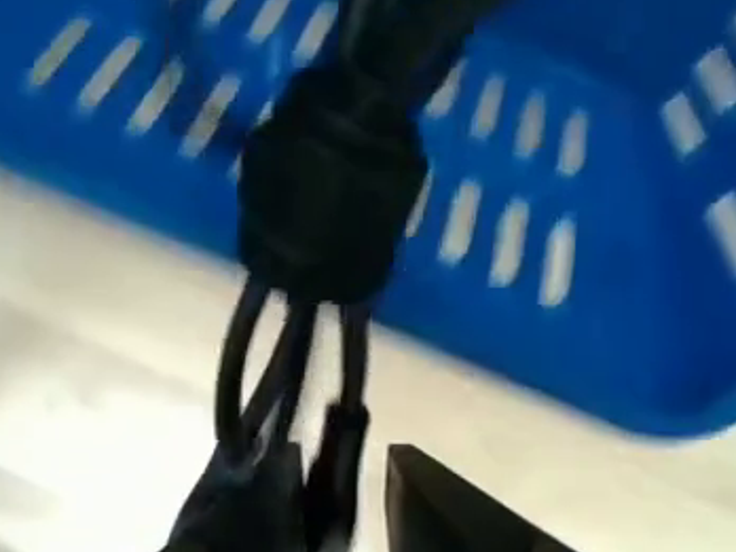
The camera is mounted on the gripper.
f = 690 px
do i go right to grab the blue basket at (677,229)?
yes
